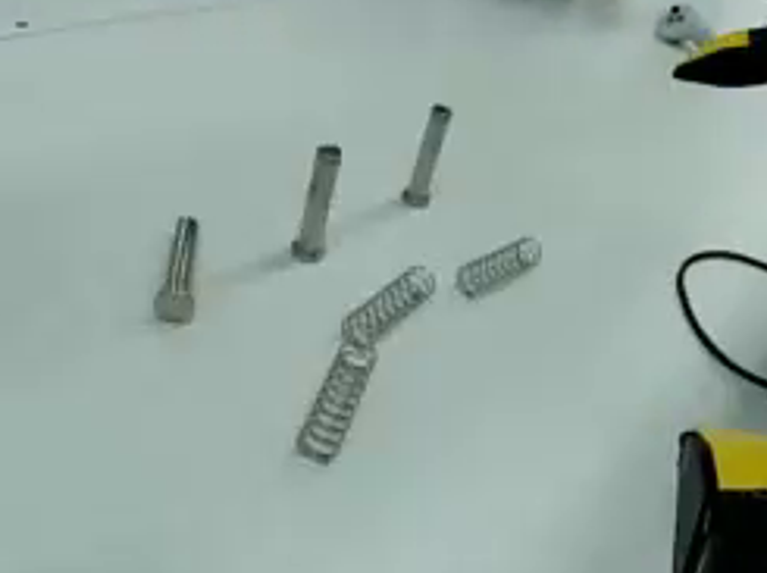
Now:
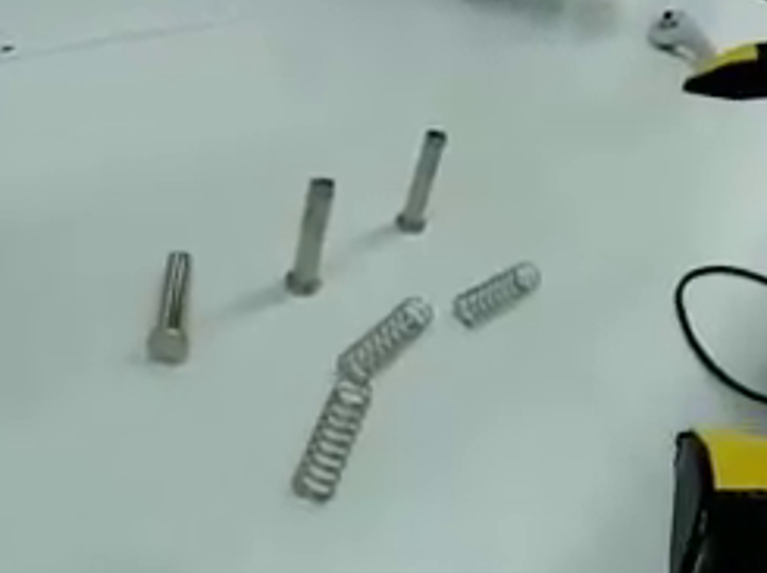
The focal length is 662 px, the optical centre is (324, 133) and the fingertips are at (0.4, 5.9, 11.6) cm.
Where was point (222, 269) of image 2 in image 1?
[228, 236]
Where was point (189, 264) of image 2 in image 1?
[196, 230]
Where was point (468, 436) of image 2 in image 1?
[468, 405]
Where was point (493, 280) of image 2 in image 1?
[495, 253]
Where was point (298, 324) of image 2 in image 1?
[303, 288]
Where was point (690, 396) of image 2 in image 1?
[690, 377]
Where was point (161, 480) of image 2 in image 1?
[163, 441]
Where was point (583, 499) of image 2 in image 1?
[582, 474]
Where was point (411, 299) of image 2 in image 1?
[415, 268]
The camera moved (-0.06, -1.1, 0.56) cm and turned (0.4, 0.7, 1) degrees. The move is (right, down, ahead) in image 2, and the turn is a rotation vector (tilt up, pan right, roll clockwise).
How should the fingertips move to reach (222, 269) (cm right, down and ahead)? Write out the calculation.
In image 1: (228, 236)
Lens distortion: small
Corrected for the turn = (228, 236) rotated by (-0.4, -0.7, -1) degrees = (221, 243)
Disparity in y = 243 - 269 = -26 px
Pixels from centre = 243 - 133 = 110 px
Depth = (focal length * move down - pixels from centre * move ahead) / disparity = (662 * (-1.1) - 110 * 0.56) / (-26) = (-728.2 - 61.6) / (-26) = -789.8 / (-26) = 30.4 cm
Right of the camera ~ -4.8 cm
Down from the camera ~ 6.4 cm
From the fingertips = (right, down, depth) - fingertips = (-4.8, 6.4, 30.4) - (0.4, 5.9, 11.6) = (-5.2, 0.5, 18.8) cm
If I closed now, would that point be between the fingertips? no
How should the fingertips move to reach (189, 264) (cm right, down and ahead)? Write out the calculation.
In image 1: (196, 230)
Lens distortion: small
Corrected for the turn = (196, 230) rotated by (-0.4, -0.7, -1) degrees = (189, 237)
Disparity in y = 237 - 264 = -27 px
Pixels from centre = 237 - 133 = 104 px
Depth = (focal length * move down - pixels from centre * move ahead) / disparity = (662 * (-1.1) - 104 * 0.56) / (-27) = (-728.2 - 58.24) / (-27) = -786.44 / (-27) = 29.1 cm
Right of the camera ~ -6.1 cm
Down from the camera ~ 5.9 cm
From the fingertips = (right, down, depth) - fingertips = (-6.1, 5.9, 29.1) - (0.4, 5.9, 11.6) = (-6.5, 0.0, 17.5) cm
If I closed now, would that point be between the fingertips? no
